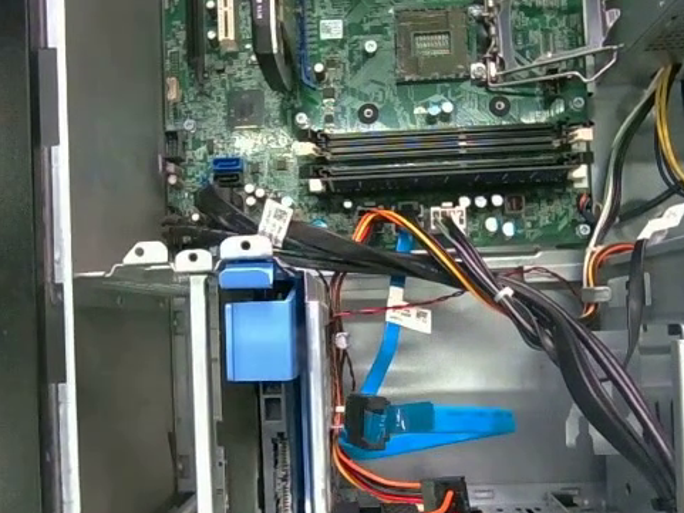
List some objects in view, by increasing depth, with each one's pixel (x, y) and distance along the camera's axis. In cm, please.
1. blue plastic latch: [236, 274]; 18.1 cm
2. silver metal bracket: [235, 247]; 18.5 cm
3. blue plastic latch: [260, 337]; 18.5 cm
4. silver metal bracket: [148, 267]; 19.5 cm
5. black cable bundle: [305, 246]; 26.2 cm
6. black memory slot: [410, 179]; 30.6 cm
7. black memory slot: [552, 132]; 30.9 cm
8. black memory slot: [468, 149]; 31.2 cm

